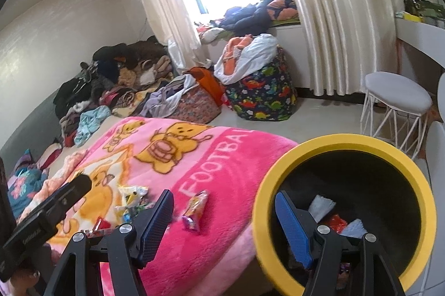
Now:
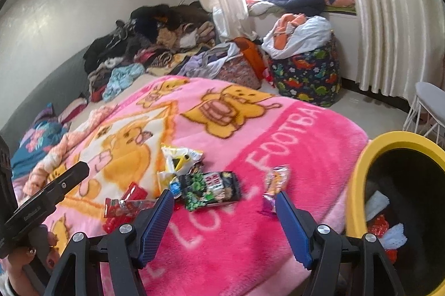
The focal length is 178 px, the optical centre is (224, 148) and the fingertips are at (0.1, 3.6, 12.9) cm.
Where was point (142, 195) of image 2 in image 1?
[106, 225]
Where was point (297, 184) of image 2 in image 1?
[216, 204]
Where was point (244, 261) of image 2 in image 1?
[175, 268]
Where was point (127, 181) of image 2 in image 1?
[96, 216]
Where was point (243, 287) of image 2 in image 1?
[177, 289]
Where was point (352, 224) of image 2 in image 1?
[253, 234]
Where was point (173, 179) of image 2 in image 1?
[125, 211]
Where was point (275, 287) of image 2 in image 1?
[205, 289]
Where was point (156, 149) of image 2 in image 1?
[115, 189]
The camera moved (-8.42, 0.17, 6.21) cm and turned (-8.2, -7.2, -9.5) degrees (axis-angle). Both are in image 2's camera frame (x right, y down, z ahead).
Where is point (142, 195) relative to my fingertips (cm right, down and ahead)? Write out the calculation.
In image 1: (106, 225)
Lens distortion: too large to triangulate
Depth by eye ~ 23.6 cm
Right of the camera ~ -12.2 cm
Down from the camera ~ 7.0 cm
From the fingertips = (right, down, depth) - fingertips = (-12.2, 7.0, 23.6) - (0.1, 3.6, 12.9) = (-12.3, 3.4, 10.7) cm
Is that point where the fingertips would close? no
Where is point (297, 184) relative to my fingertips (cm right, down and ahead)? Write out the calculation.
In image 1: (216, 204)
Lens distortion: too large to triangulate
Depth by eye ~ 21.4 cm
Right of the camera ~ 9.5 cm
Down from the camera ~ 4.7 cm
From the fingertips = (right, down, depth) - fingertips = (9.5, 4.7, 21.4) - (0.1, 3.6, 12.9) = (9.4, 1.1, 8.5) cm
Is that point where the fingertips would close? no
